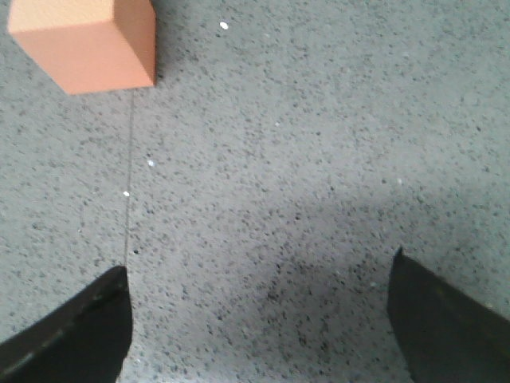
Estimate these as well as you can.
the orange cube alignment move from the gripper axis (cm): 9 left, 6 up
gripper approach distance the orange cube (cm): 14
